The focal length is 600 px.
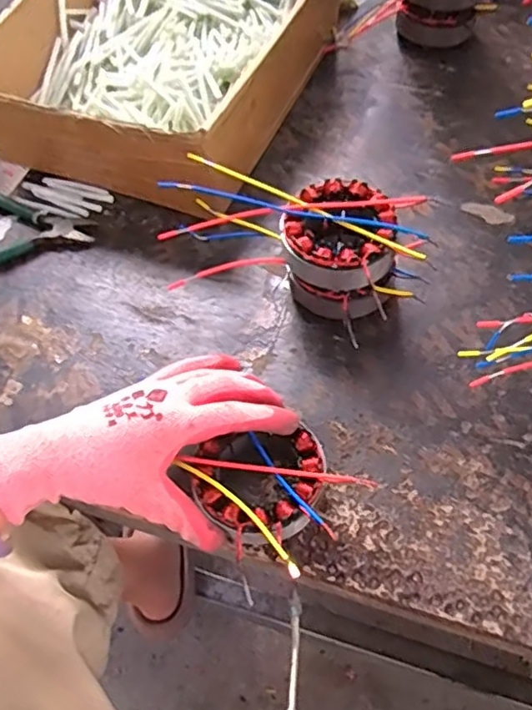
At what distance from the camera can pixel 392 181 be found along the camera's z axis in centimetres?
58.1

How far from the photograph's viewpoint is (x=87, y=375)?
485 millimetres

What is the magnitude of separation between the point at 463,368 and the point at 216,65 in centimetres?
34.9

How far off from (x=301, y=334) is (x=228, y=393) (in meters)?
0.120

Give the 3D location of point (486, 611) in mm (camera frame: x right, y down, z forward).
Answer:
(140, 163, 356)

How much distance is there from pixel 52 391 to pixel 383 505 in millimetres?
268

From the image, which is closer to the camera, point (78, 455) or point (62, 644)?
point (78, 455)

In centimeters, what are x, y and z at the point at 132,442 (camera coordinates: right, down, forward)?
(-7.8, 5.3, 35.8)

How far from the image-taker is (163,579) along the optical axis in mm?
707

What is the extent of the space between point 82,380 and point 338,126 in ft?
1.179

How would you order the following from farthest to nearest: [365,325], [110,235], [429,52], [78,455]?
1. [429,52]
2. [110,235]
3. [365,325]
4. [78,455]

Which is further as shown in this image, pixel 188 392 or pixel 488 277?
pixel 488 277

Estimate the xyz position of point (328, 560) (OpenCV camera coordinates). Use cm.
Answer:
(4.2, 13.7, 38.6)

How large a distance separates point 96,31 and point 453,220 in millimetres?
396

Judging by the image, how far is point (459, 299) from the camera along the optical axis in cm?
49.6

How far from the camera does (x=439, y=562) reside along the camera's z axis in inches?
14.82

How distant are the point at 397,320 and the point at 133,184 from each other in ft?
0.900

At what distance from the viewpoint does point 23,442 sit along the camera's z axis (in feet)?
1.166

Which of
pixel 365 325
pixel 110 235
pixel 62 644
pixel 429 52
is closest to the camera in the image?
pixel 62 644

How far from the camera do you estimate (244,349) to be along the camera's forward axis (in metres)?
0.482

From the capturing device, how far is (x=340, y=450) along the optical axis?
16.85 inches

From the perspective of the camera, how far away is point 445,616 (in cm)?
35.8

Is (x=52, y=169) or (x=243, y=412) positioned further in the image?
(x=52, y=169)
